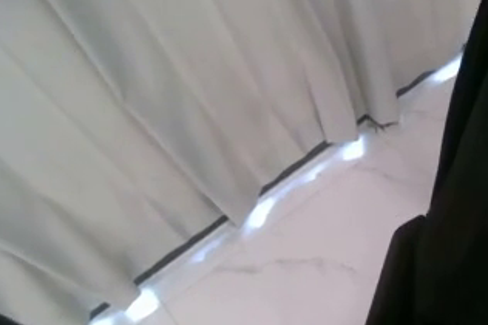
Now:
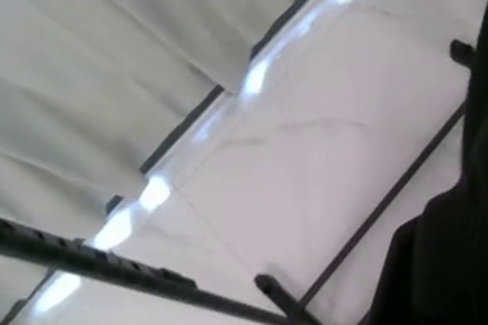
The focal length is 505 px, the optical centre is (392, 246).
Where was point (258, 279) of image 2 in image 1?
out of view
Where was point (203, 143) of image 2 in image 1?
[199, 265]
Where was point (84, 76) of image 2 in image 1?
[105, 193]
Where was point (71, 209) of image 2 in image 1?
[56, 312]
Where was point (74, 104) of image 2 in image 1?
[89, 215]
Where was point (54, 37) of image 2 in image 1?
[89, 158]
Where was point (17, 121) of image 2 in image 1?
[32, 225]
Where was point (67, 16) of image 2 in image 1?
[106, 142]
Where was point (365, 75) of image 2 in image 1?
[361, 225]
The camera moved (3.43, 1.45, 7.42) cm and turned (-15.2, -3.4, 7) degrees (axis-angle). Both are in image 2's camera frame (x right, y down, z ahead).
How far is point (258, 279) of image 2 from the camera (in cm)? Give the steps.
Match in image 1: out of view, so can't triangulate
Estimated depth: about 116.1 cm
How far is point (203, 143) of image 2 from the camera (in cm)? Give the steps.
Match in image 1: (199, 265)
Lens distortion: small
Corrected for the turn = (199, 265) rotated by (15.2, 3.4, -7) degrees = (225, 152)
Shift in x = 225 - 203 = 22 px
Pixels from centre = 225 - 392 = -167 px
Depth = (focal length * move right - pixels from centre * move ahead) / shift = (505 * 3.43 - (-167) * 7.42) / 22 = (1732.15 - (-1239.14)) / 22 = 2971.29 / 22 = 135.1 cm
